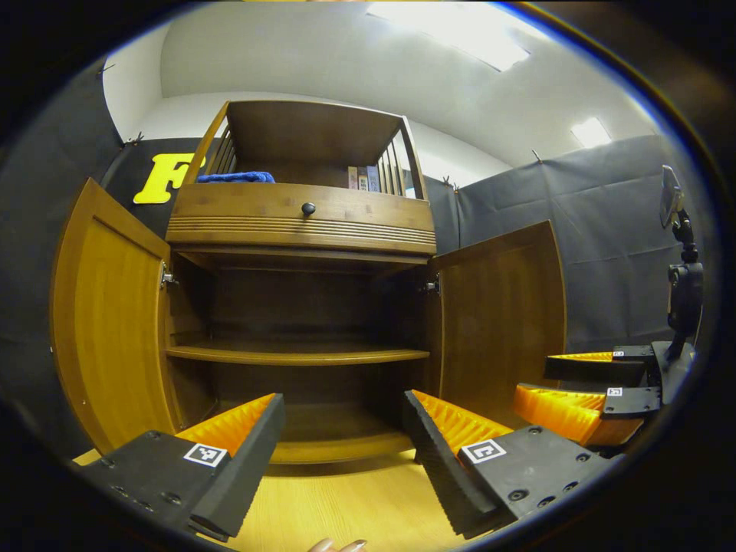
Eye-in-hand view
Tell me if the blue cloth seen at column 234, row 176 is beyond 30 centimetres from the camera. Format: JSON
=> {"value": true}
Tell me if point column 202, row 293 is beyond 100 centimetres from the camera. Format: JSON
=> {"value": false}
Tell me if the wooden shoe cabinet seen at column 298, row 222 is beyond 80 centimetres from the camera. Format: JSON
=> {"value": false}
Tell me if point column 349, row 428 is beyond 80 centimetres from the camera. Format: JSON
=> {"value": false}
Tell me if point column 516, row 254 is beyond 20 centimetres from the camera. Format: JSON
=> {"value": true}
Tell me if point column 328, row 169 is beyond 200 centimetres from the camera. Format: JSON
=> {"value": false}
